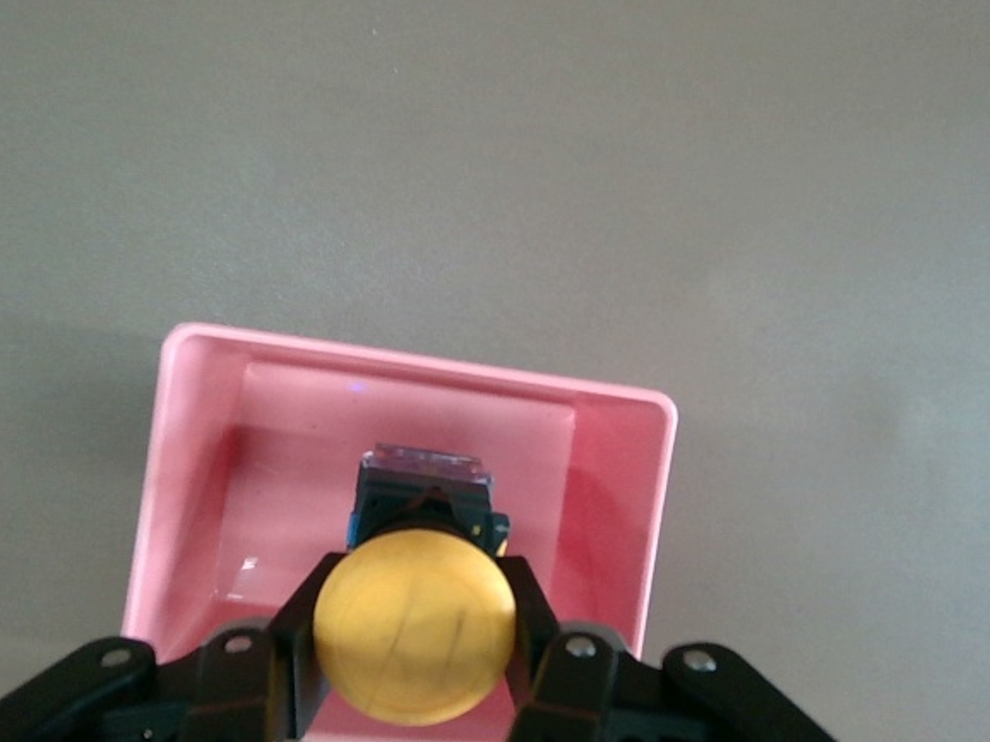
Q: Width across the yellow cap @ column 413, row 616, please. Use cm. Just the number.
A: 4
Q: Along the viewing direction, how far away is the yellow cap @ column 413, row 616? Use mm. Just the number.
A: 123
